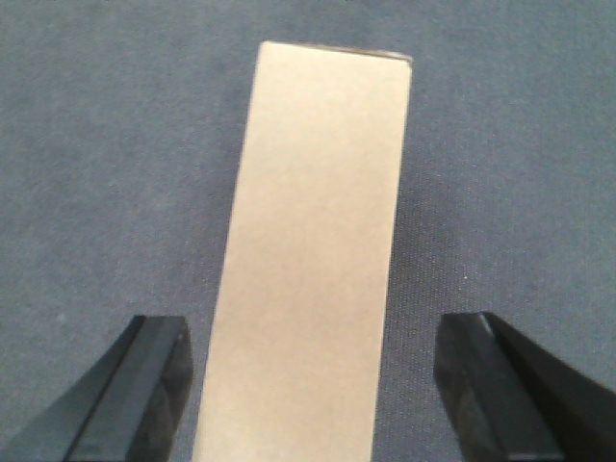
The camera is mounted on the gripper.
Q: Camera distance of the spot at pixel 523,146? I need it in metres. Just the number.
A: 0.315
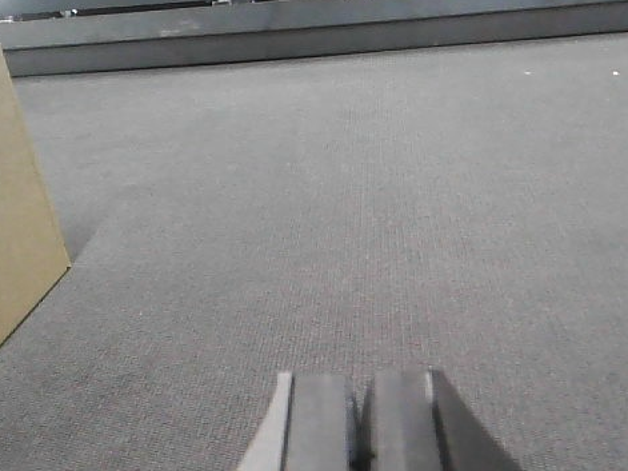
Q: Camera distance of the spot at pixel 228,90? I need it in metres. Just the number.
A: 0.835
